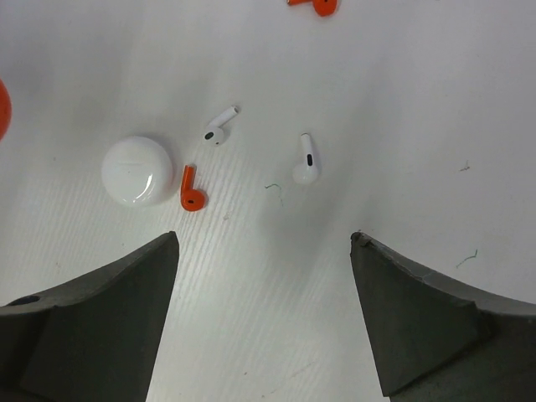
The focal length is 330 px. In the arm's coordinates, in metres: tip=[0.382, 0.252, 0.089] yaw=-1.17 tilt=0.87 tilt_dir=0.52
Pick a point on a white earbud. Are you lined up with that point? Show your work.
White earbud: pixel (306, 172)
Where the gripper would land if lowered straight down: (279, 223)
Gap right in the picture ~ 0.018 m
Gap up in the picture ~ 0.035 m
Picture right, in the arm's axes = (cos(yaw), sin(yaw)) = (cos(-1.17), sin(-1.17)) = (0.390, -0.921)
Picture up, in the arm's axes = (-sin(yaw), cos(yaw)) = (0.921, 0.390)
Move = gap right * picture right + gap up * picture up = 0.018 * (0.390, -0.921) + 0.035 * (0.921, 0.390) = (0.039, -0.003) m
Target = tip + move = (0.382, 0.252) + (0.039, -0.003) = (0.421, 0.249) m
Length of the move = sqrt(0.039**2 + (-0.003)**2) = 0.039 m
Lined up (within 0.02 m)? 0.039 >= 0.02, so no
